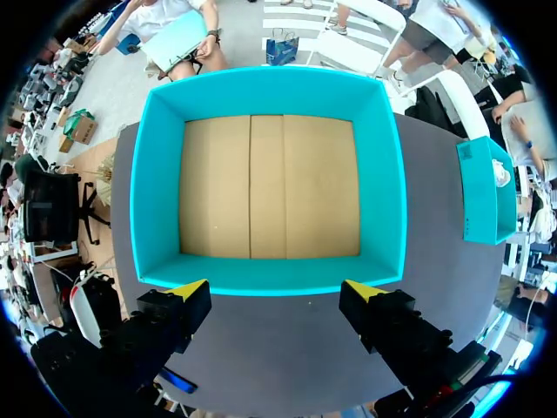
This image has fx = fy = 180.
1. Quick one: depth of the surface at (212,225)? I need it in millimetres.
approx. 331 mm
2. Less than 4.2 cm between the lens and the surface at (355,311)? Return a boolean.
false
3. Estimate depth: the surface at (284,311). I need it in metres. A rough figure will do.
approx. 0.34 m
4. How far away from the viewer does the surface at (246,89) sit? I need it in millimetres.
approx. 242 mm
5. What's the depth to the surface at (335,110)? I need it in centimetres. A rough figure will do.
approx. 30 cm
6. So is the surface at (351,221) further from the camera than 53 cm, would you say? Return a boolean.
false
